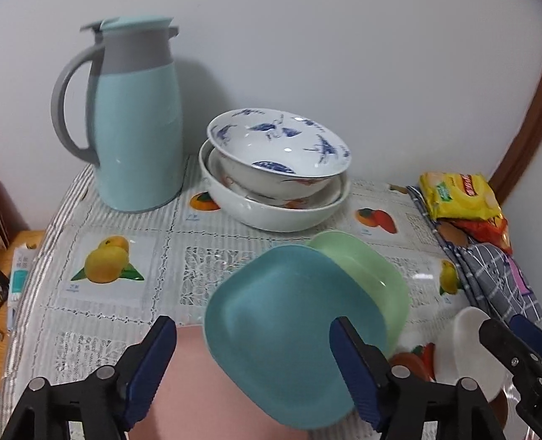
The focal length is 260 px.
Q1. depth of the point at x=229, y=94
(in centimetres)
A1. About 36 cm

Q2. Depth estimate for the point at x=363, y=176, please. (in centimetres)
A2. About 50 cm

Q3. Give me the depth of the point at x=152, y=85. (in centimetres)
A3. About 22 cm

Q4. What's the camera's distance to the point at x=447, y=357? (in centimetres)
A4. About 20 cm

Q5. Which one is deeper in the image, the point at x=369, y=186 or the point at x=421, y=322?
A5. The point at x=369, y=186

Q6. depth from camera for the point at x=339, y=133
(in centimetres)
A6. About 43 cm

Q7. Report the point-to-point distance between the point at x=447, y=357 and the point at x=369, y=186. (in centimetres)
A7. About 34 cm

